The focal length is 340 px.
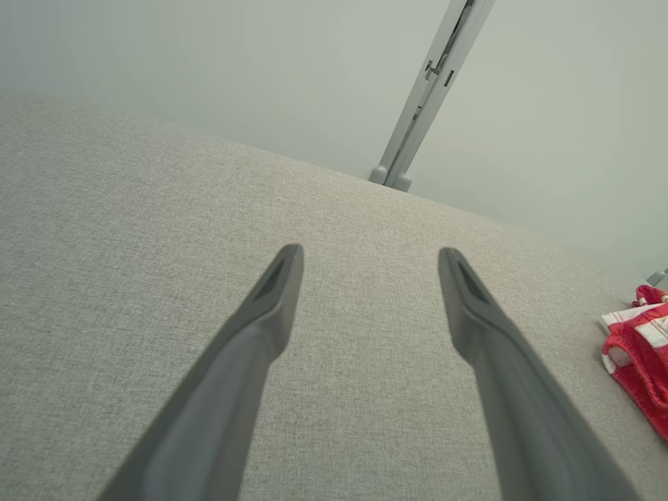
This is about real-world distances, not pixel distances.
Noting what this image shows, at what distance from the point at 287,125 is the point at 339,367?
66.7 cm

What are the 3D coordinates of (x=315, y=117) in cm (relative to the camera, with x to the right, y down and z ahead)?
(-4.1, -30.4, 76.8)

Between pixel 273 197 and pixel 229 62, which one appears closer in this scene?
pixel 273 197

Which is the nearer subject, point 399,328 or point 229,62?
point 399,328

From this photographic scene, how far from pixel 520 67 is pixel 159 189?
0.77 meters

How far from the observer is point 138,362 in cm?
19.9

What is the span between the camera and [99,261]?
0.776ft

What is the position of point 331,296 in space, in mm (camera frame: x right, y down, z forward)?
(-1, 36, 274)

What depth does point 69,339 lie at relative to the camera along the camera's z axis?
19.6cm

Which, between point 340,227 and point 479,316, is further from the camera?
point 340,227

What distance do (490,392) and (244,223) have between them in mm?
270

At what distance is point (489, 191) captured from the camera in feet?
2.92

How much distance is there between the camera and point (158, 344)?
0.687 feet

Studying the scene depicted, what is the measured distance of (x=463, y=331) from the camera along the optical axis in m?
0.08

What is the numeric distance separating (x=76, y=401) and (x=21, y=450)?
0.03 metres

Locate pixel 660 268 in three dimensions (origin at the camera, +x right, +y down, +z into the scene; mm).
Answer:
(1119, 63, 1047)

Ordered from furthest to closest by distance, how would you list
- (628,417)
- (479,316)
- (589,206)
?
(589,206) > (628,417) > (479,316)

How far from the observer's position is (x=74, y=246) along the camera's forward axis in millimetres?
239

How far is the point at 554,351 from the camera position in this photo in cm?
31.0

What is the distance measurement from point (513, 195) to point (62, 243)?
960 millimetres

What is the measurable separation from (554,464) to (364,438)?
0.18 metres

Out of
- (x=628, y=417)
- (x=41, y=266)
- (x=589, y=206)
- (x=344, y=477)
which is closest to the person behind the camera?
(x=344, y=477)

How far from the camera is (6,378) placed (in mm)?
175
